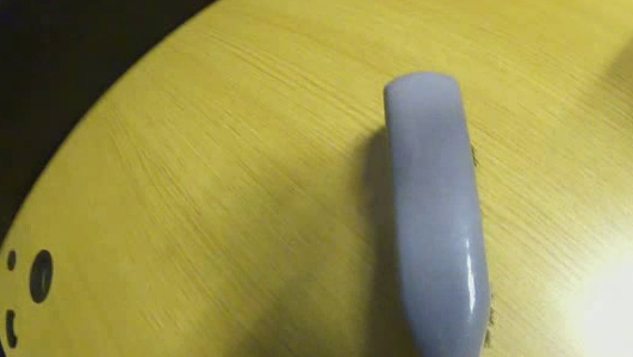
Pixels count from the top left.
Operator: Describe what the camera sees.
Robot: A smooth grey object with a few bristles showing along its right side lies on a yellow wood-grain surface. There are some black marks or holes at the lower left, and a bright glare at the lower right. The area past the edge of the surface is dark.
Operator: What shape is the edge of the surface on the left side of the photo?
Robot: Curved, like part of a circle
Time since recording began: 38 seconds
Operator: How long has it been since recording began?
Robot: 38 seconds
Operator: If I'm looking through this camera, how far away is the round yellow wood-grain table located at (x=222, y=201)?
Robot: 8.1 inches
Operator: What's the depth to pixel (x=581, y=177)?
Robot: 6.2 inches
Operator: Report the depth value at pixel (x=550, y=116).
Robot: 7.0 inches
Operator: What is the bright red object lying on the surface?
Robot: The object lying there is grey, not bright red, and it looks like some kind of brush.
